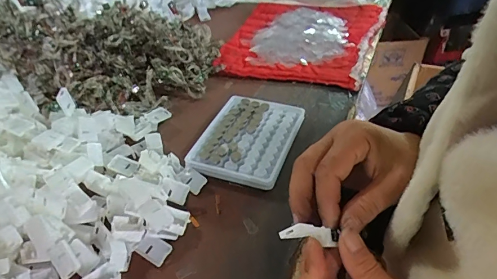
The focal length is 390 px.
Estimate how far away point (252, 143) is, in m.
0.42
